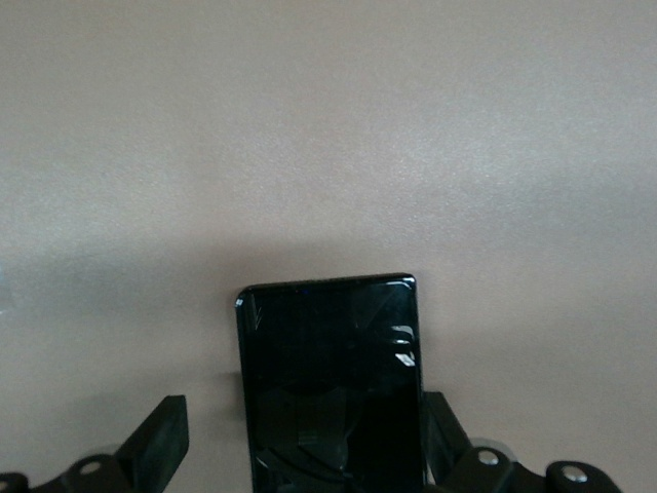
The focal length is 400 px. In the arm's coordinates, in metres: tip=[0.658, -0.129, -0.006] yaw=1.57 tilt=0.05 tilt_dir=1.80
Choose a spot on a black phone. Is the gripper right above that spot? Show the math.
Black phone: at (331, 385)
Where the gripper would land: (306, 401)
Gap right in the picture ≈ 0.009 m
Gap up in the picture ≈ 0.010 m
Picture right, in the arm's axes = (cos(yaw), sin(yaw)) = (cos(1.57), sin(1.57)) = (0.001, 1.000)
Picture up, in the arm's axes = (-sin(yaw), cos(yaw)) = (-1.000, 0.001)
Move = gap right × picture right + gap up × picture up = 0.009 × (0.001, 1.000) + 0.010 × (-1.000, 0.001) = (-0.010, 0.009) m
Goal = tip + move = (0.658, -0.129) + (-0.010, 0.009) = (0.648, -0.120) m
Distance to move = √((-0.010)² + 0.009²) = 0.013 m
Lined up (within 0.02 m)? 0.013 < 0.02, so yes
